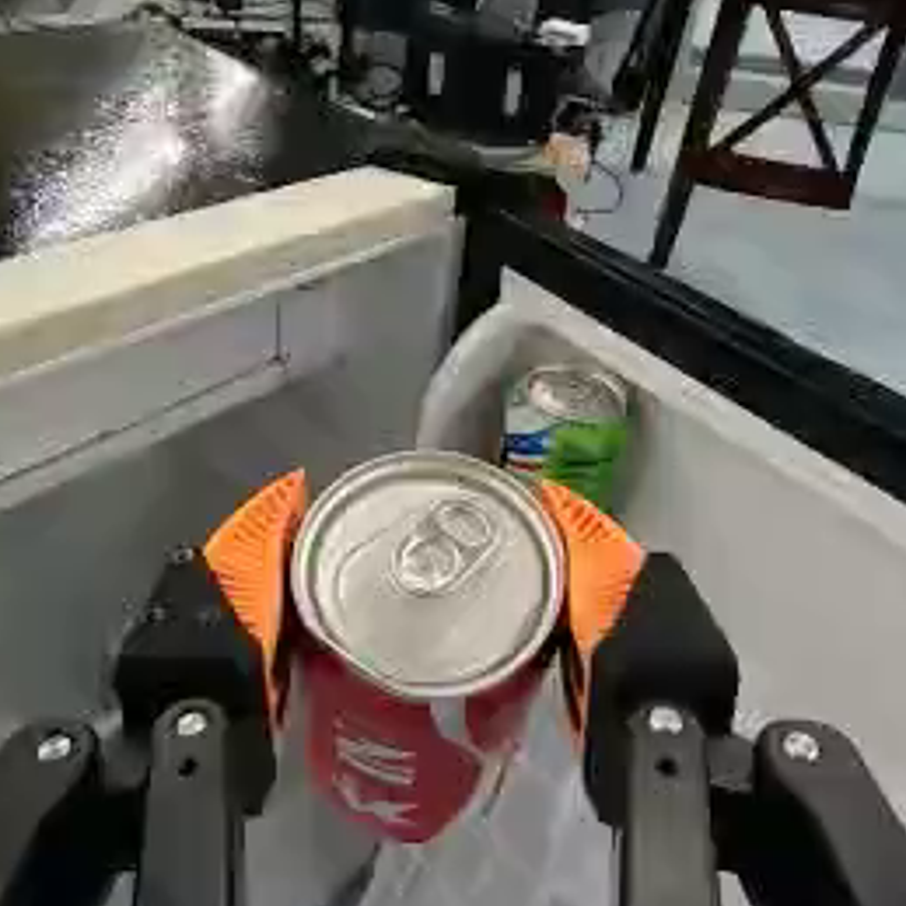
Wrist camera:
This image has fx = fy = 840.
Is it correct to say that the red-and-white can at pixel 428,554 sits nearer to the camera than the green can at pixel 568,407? yes
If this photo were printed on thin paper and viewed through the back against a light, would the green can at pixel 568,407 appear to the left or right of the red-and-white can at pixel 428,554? left
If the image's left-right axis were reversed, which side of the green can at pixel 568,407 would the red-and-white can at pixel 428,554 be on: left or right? right
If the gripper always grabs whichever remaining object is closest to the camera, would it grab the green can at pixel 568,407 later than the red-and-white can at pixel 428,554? yes
